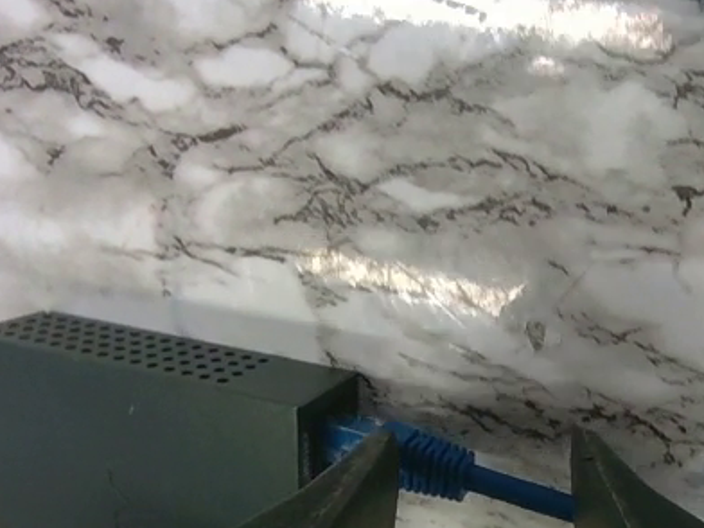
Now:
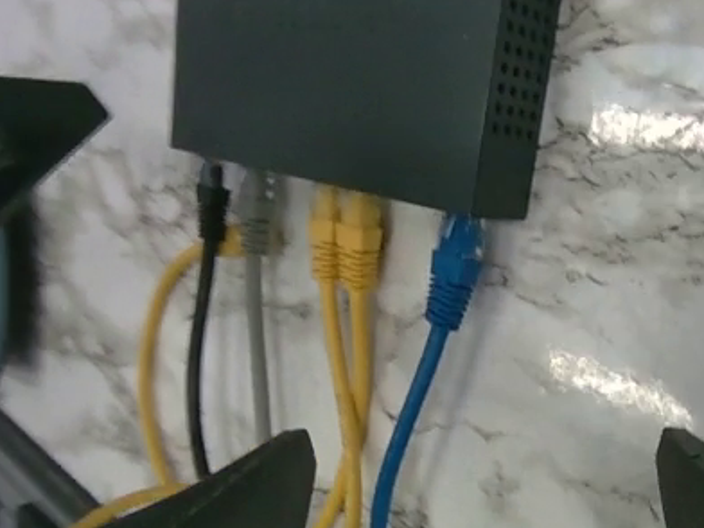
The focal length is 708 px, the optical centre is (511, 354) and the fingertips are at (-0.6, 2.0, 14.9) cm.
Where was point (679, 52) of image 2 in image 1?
[460, 315]
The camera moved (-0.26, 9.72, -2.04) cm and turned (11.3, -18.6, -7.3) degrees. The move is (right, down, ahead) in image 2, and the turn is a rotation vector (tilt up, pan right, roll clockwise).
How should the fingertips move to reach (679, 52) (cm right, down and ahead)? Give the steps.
In image 1: (460, 315)
Lens distortion: small
Without the rotation = (460, 315) rotated by (-11.3, 18.6, 7.3) degrees = (691, 466)
Shift in y = 466 - 52 = 414 px
Pixels from centre = 466 - 354 = 112 px
Depth = (focal length * move down - pixels from centre * move ahead) / shift = (708 * 9.72 - 112 * (-2.04)) / 414 = (6881.76 - (-228.48)) / 414 = 7110.24 / 414 = 17.2 cm
Right of the camera = (x - centre x) * depth / focal length = (679 - 511) * 17.2 / 708 = 4.1 cm
Down from the camera = (y - centre y) * depth / focal length = (52 - 354) * 17.2 / 708 = -7.3 cm
From the fingertips = (right, down, depth) - fingertips = (4.1, -7.3, 17.2) - (-0.6, 2.0, 14.9) = (4.7, -9.3, 2.3) cm
Between the fingers? no
